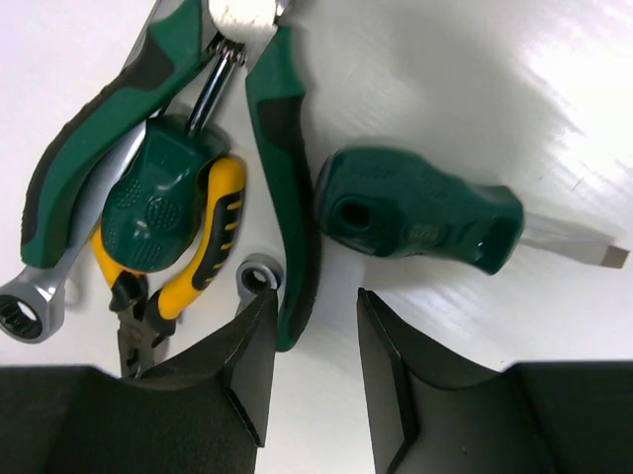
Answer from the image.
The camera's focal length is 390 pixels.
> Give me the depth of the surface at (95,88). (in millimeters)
~147 mm
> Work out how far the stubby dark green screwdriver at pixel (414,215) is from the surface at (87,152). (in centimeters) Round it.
~11 cm
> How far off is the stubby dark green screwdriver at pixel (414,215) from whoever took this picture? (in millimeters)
~104 mm
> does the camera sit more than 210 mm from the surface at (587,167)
nope
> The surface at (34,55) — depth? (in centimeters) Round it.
~15 cm
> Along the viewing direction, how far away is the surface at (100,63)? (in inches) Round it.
~6 in
